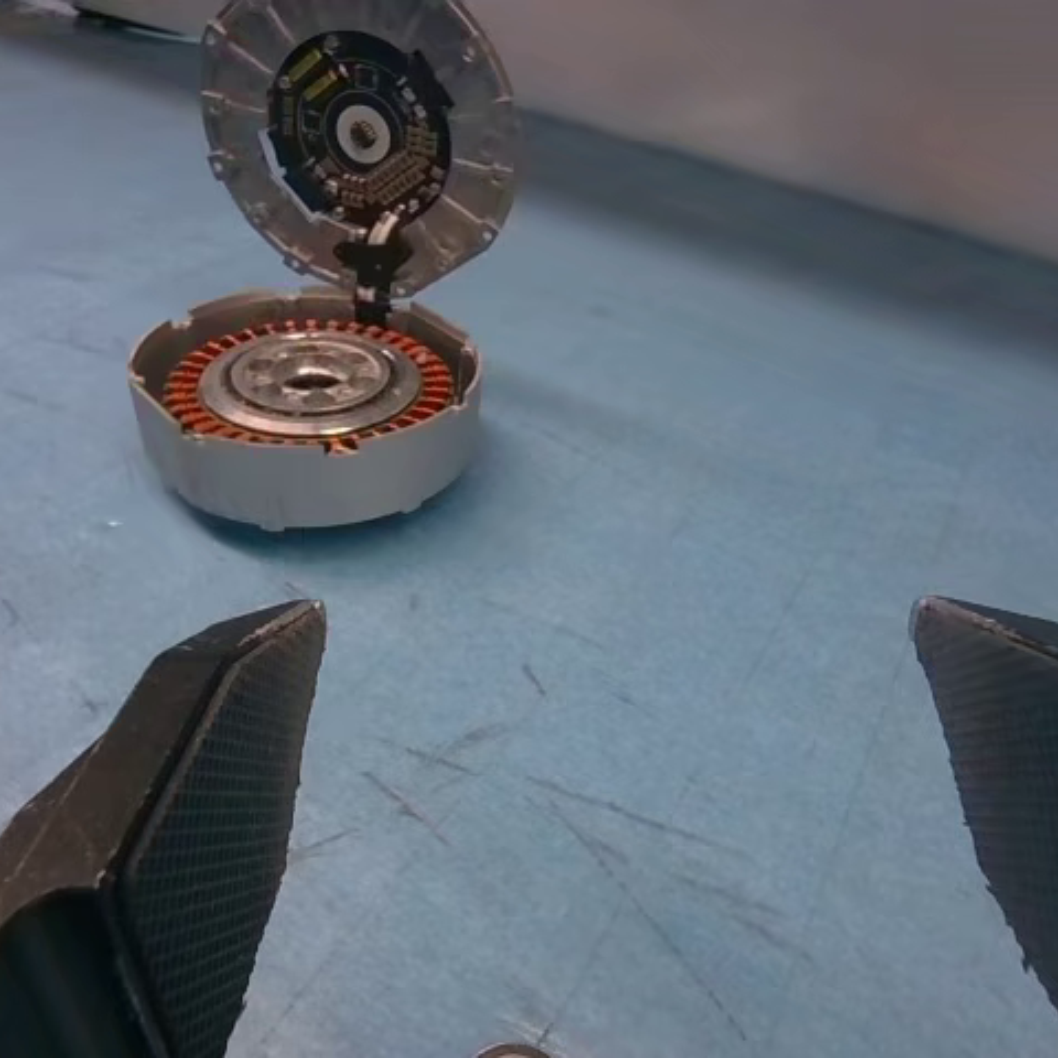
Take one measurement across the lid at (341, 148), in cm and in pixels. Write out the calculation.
True size ≈ 9.1 cm
Edges: (210, 148), (512, 148)
Apparent size = 512 - 210 = 302 px
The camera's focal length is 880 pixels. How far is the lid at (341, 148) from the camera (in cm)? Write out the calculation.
Distance = focal length · true size / apparent size = 880 · 9.1 / 302 = 26.5 cm
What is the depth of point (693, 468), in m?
0.284
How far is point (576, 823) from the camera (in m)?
0.174
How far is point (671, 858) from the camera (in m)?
0.170
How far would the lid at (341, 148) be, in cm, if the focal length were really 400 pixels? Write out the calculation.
Distance = focal length · true size / apparent size = 400 · 9.1 / 302 = 12.1 cm
